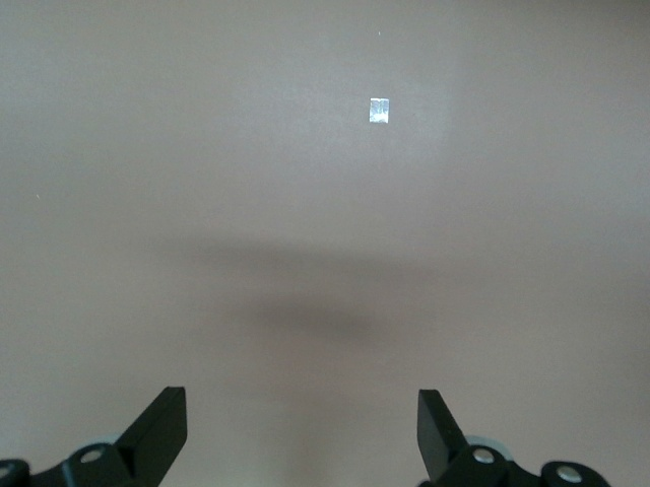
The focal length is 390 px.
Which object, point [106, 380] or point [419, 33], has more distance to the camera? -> Of the pair point [106, 380] and point [419, 33], the one farther out is point [106, 380].
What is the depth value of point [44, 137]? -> Looking through the camera, point [44, 137] is about 520mm away.
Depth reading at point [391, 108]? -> Measured from the camera, point [391, 108] is 507mm away.
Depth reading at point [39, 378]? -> The distance between the camera and point [39, 378] comes out to 587mm.
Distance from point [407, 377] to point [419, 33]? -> Point [407, 377] lies at a distance from point [419, 33] of about 468mm.
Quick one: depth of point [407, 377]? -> The camera sees point [407, 377] at a depth of 578mm.
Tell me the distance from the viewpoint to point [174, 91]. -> From the viewpoint of this photo, point [174, 91] is 506mm away.
